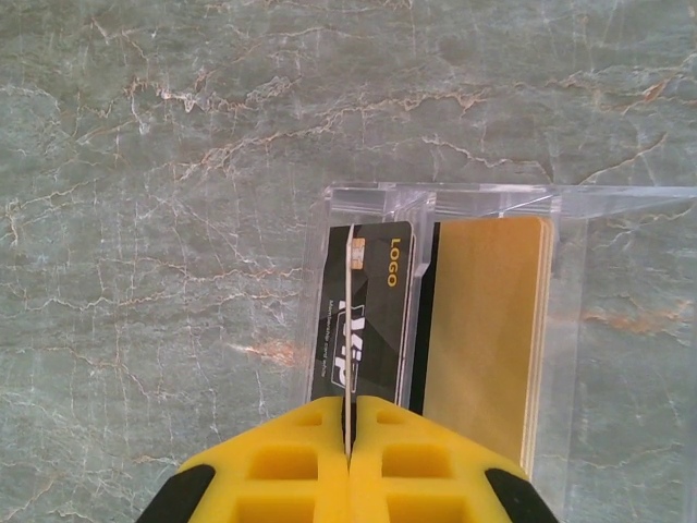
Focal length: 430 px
Tell me the distance from the camera to the point at (40, 48). Round it.
~22 cm

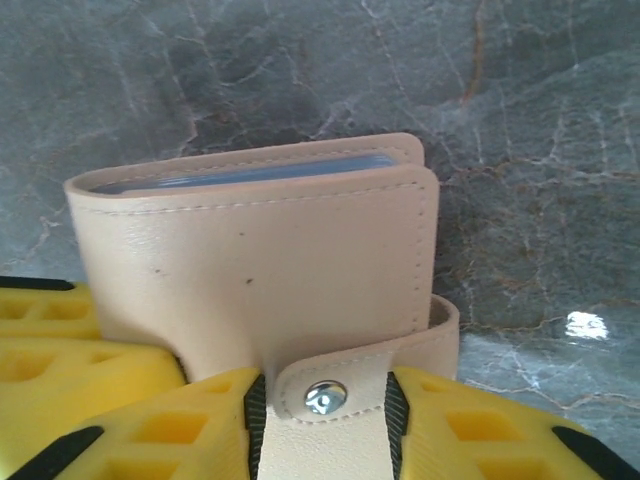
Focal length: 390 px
Tell me the distance from the camera to the point at (285, 194). Round it.
~7 cm

